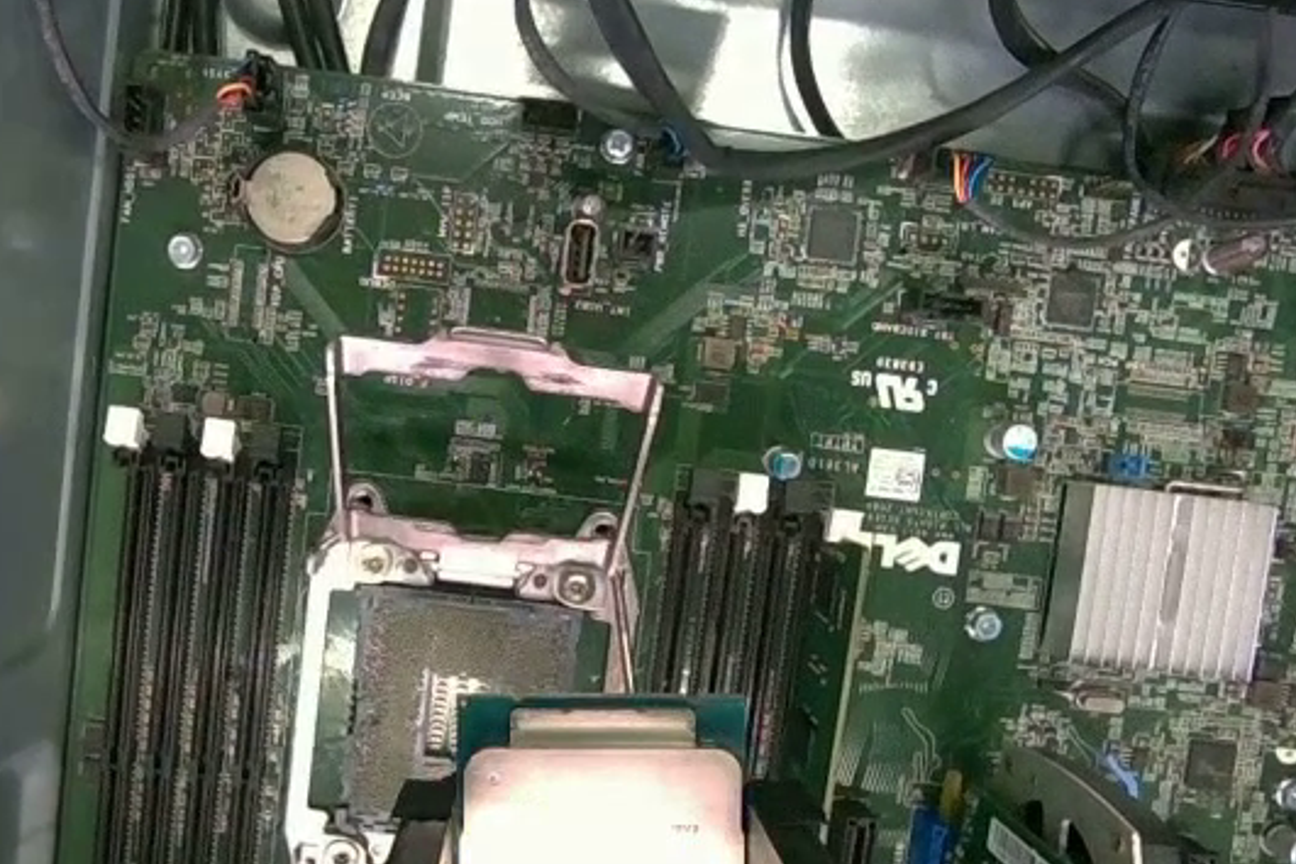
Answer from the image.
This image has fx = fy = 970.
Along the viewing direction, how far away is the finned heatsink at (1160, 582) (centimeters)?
21.7 centimeters.

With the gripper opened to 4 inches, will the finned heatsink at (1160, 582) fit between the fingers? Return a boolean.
True

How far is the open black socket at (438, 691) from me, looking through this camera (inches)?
8.9 inches.

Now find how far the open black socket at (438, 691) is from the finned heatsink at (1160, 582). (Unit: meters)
0.167 meters.

